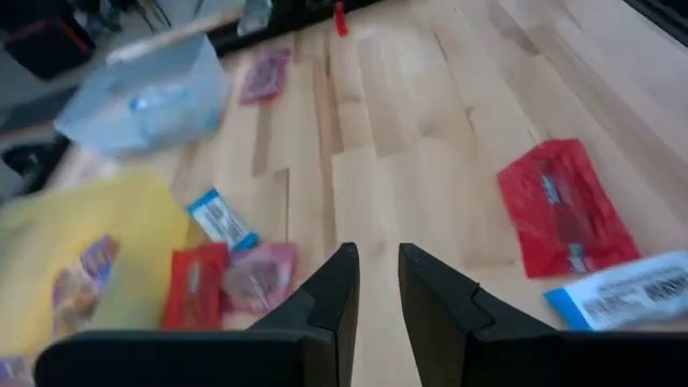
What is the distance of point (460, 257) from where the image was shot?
242 millimetres

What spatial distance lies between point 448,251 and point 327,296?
0.193m

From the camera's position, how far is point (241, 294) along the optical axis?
0.272m

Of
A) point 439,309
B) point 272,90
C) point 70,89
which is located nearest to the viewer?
point 439,309

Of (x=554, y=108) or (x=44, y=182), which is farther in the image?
(x=44, y=182)

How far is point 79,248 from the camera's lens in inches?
14.31

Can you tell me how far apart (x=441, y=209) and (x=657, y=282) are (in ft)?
0.432

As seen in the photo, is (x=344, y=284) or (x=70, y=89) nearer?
(x=344, y=284)

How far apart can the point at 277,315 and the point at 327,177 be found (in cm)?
26.4

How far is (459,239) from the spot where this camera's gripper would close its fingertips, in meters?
0.158

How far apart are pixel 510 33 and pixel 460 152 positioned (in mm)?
176

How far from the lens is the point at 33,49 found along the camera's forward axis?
313.9 cm

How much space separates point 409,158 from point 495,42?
0.585ft

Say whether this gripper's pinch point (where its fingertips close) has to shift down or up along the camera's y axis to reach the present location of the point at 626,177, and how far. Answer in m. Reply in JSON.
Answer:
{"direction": "up", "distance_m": 0.032}

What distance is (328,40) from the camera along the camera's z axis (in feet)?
1.554

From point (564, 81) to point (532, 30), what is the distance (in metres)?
0.090

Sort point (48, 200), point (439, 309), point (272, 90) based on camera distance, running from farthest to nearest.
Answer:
1. point (272, 90)
2. point (48, 200)
3. point (439, 309)

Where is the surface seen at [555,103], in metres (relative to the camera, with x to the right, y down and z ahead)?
(0.180, -0.080, 0.298)

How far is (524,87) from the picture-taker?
12.56 inches

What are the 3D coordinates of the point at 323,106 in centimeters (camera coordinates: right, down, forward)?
(-2.7, -10.0, 38.9)

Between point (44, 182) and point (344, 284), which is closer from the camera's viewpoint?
point (344, 284)

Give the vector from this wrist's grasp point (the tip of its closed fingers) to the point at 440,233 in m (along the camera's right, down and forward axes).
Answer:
(0.059, 0.008, 0.148)

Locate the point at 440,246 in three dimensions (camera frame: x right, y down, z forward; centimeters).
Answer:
(6.7, 3.6, 25.1)

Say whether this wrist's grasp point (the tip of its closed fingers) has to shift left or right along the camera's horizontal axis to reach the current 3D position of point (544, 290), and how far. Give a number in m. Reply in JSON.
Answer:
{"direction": "right", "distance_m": 0.112}

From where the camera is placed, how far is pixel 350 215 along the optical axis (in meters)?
0.291

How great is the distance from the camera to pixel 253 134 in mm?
396

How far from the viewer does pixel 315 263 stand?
27.3cm
